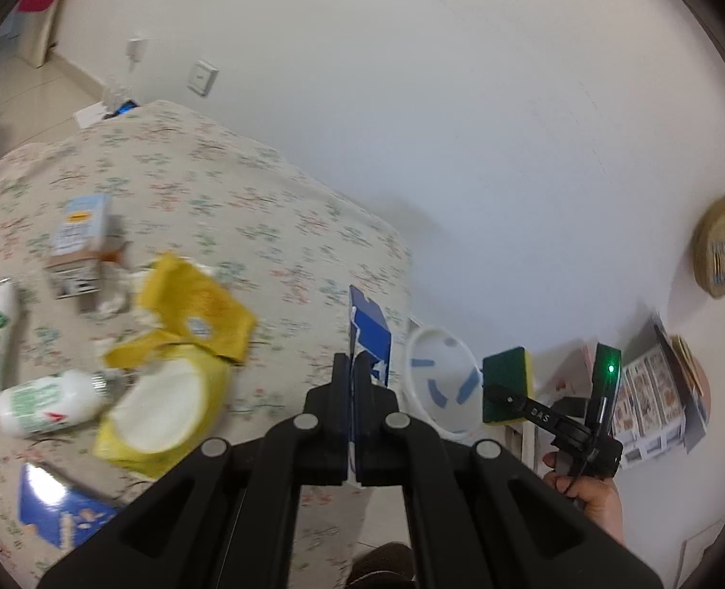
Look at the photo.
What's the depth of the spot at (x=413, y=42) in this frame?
40.6 cm
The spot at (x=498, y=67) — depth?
38.9 cm
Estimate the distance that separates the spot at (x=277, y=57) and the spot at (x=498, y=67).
47.3 cm
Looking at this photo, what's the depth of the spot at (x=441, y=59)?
41.6 cm
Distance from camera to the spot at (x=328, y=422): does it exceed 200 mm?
no
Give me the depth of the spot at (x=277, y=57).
48.3 cm
